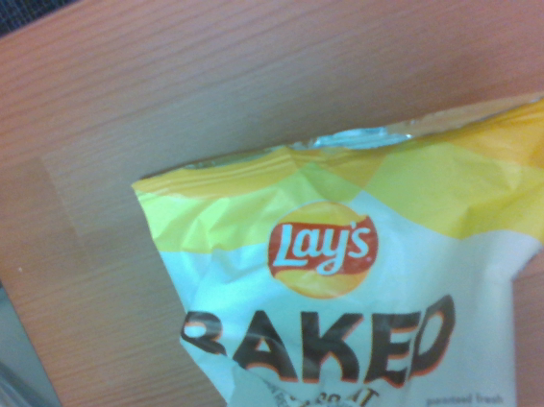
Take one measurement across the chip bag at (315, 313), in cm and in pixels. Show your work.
True span ≈ 8.6 cm
Opposite edges: (180, 335), (511, 283)
Span in the image = √((511 - 180)² + (335 - 283)²) = 335 px
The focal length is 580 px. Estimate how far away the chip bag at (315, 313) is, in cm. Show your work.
Distance from the camera = focal length × true span / span in the image = 580 × 8.6 / 335 = 14.9 cm
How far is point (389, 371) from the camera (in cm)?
14.8
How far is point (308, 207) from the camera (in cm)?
15.3
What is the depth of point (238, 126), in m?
0.17
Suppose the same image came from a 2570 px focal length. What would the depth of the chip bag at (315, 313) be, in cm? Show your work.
Distance from the camera = focal length × true span / span in the image = 2570 × 8.6 / 335 = 66.0 cm
